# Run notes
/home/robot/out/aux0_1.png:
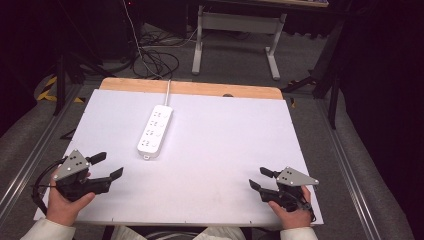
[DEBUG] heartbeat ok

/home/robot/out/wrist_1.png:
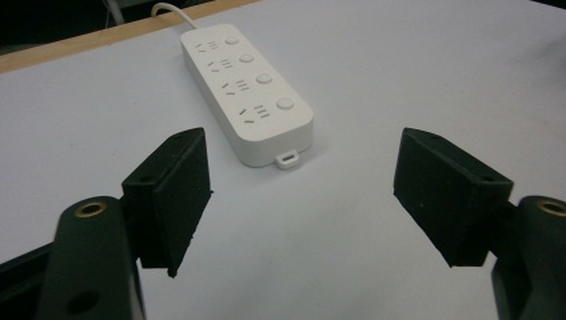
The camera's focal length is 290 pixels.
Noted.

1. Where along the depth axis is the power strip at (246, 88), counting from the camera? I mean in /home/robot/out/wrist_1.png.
I'd estimate 26.2 cm.
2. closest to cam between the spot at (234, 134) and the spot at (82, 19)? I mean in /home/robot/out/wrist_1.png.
The spot at (234, 134) is nearer.
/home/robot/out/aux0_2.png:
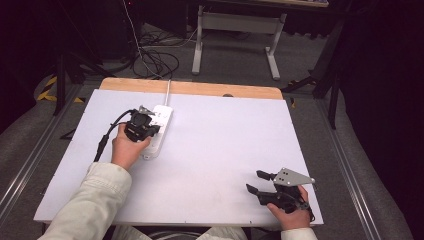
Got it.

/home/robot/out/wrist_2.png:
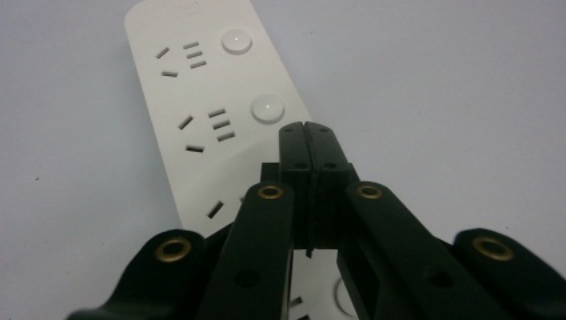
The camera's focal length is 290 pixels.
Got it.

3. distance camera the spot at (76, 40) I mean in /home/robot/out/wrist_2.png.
I'd say 18.4 cm.
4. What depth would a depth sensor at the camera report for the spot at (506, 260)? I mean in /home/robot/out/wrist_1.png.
I'd estimate 7.0 cm.
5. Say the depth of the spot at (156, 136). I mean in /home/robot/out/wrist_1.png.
It's 26.6 cm away.
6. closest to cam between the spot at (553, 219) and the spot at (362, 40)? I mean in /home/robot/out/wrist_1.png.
The closer one is the spot at (553, 219).
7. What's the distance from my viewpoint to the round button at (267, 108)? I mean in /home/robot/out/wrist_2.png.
I'd say 12.9 cm.
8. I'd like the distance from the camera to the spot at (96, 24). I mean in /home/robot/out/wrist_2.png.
Somewhere near 18.9 cm.
